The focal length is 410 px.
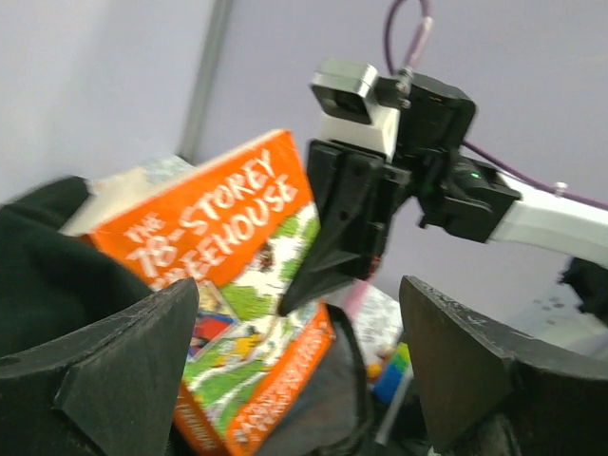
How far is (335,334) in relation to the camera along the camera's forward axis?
339mm

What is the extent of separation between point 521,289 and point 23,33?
963mm

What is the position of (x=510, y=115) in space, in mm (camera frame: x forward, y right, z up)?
(716, 362, 197)

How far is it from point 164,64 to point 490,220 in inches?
29.09

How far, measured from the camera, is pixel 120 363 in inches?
3.40

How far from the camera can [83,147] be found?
790mm

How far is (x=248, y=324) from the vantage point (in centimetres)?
26.1

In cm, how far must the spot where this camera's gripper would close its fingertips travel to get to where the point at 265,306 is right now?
12.3

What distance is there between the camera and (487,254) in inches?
32.61

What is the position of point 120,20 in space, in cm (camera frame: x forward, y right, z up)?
(69.7, -31.6, 35.7)

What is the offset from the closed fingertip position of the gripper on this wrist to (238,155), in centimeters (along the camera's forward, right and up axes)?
(8.8, -3.4, 6.2)

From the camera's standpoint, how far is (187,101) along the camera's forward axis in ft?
3.205

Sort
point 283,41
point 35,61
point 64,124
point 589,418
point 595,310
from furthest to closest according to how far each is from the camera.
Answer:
1. point 283,41
2. point 64,124
3. point 35,61
4. point 595,310
5. point 589,418

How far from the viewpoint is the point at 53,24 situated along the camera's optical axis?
605 millimetres

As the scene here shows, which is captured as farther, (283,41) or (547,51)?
(283,41)

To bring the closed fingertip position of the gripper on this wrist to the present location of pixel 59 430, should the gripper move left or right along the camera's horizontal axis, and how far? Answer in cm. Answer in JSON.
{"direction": "left", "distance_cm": 3.7}

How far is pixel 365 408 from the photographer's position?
0.952 ft

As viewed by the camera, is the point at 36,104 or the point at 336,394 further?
the point at 36,104

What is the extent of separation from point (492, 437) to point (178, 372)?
0.293 ft

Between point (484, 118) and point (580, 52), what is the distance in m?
0.164

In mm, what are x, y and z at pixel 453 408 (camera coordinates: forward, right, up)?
(95, 35, -42)

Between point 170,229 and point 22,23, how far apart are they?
557 mm

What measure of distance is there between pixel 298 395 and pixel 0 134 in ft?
2.090

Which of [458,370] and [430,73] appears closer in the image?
[458,370]

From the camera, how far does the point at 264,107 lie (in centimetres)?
93.9

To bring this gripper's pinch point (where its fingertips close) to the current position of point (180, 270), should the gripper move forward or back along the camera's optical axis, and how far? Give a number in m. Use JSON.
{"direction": "forward", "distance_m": 0.077}

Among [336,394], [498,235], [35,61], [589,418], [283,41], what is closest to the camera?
[589,418]
